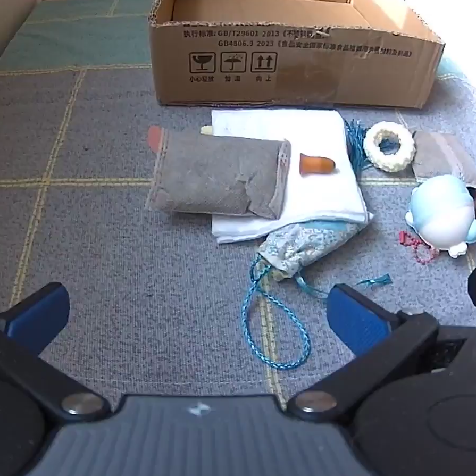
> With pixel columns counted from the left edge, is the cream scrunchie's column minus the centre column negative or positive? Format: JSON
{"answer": "positive"}
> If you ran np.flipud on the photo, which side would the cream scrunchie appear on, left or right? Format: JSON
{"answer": "right"}
